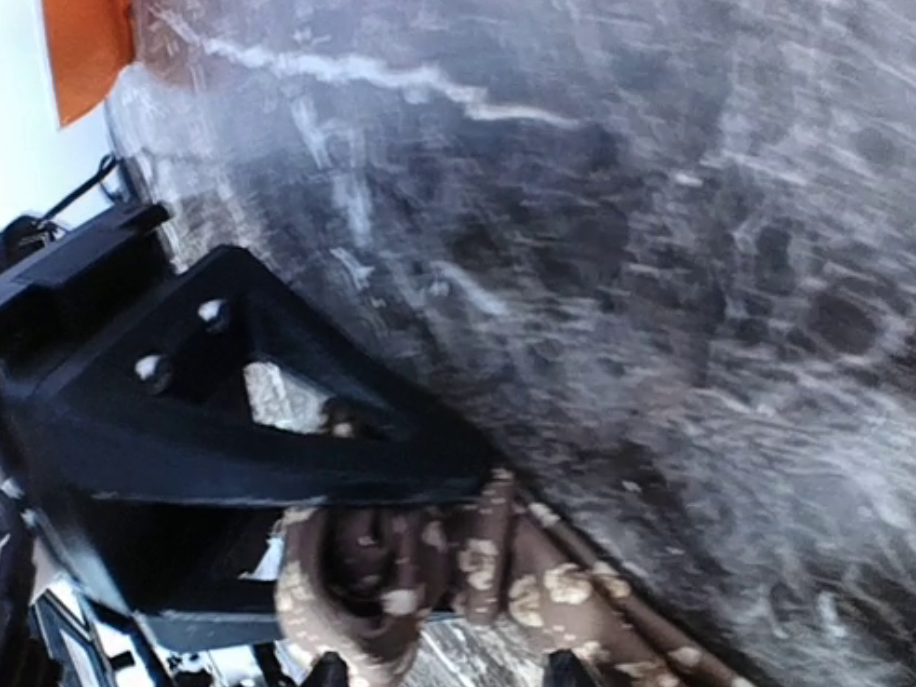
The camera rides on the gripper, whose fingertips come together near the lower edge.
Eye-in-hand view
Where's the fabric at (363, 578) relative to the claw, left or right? left
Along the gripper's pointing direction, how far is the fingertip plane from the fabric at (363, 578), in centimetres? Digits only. 2.1
